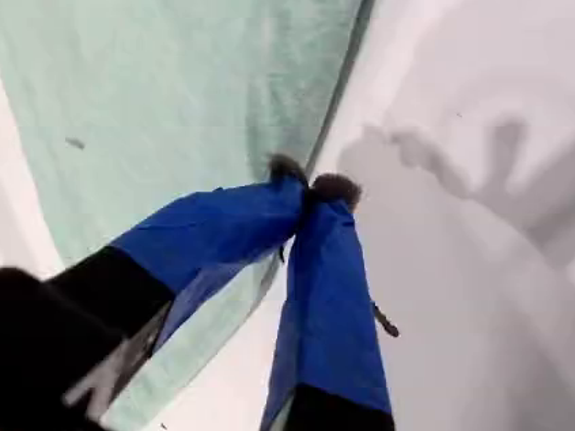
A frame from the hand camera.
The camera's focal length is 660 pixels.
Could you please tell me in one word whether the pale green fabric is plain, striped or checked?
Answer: Plain
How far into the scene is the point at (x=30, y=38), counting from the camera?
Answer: The point at (x=30, y=38) is at a depth of 33.3cm.
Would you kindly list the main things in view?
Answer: Cloth, gripper fingers, white surface, shadows
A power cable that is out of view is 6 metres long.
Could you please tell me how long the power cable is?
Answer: The power cable is 6 metres long.
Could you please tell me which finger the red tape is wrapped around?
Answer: Neither; the finger coverings are blue.
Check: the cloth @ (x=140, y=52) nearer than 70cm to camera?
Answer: Yes
